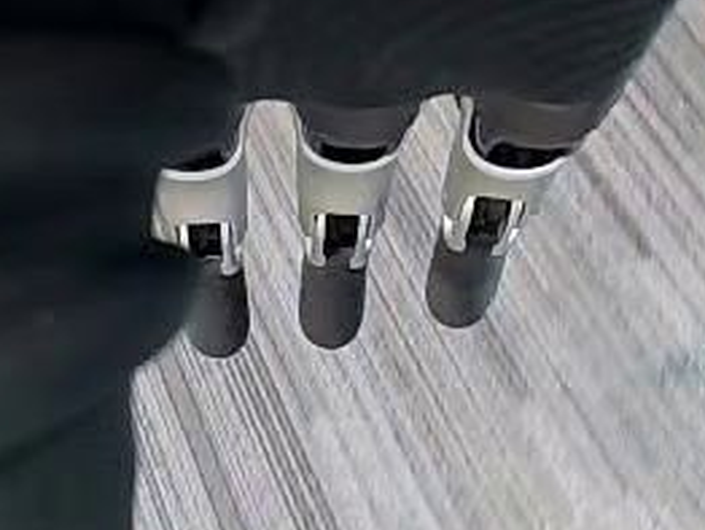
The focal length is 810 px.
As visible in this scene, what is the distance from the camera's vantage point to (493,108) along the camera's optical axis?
11.0cm

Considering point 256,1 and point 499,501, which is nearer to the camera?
point 256,1

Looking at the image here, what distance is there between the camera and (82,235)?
2.13 inches

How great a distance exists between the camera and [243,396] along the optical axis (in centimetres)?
69.3

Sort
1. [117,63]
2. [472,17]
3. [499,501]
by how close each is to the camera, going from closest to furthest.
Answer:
1. [117,63]
2. [472,17]
3. [499,501]

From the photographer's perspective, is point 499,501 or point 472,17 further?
point 499,501

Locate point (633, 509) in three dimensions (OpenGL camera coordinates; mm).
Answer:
(191, -168, -552)

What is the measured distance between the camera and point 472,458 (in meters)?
0.603

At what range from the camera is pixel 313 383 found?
0.671 m

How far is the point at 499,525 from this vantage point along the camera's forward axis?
22.86 inches

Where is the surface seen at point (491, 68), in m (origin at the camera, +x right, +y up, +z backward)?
(0.013, 0.018, -0.081)

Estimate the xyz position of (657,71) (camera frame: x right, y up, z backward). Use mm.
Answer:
(223, 139, -644)

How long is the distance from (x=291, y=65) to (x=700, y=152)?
0.597 m

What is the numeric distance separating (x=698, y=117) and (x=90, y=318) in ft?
2.082

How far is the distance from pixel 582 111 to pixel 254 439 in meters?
0.605

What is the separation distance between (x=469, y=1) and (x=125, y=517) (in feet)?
0.166

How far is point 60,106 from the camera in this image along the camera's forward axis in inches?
1.93

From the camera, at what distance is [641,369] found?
0.580 m

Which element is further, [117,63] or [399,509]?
[399,509]

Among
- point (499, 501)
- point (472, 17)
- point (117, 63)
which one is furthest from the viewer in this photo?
point (499, 501)

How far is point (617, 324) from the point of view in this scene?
0.597m

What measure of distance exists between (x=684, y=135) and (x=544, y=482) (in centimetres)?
26.9

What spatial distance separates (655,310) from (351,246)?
47.9cm
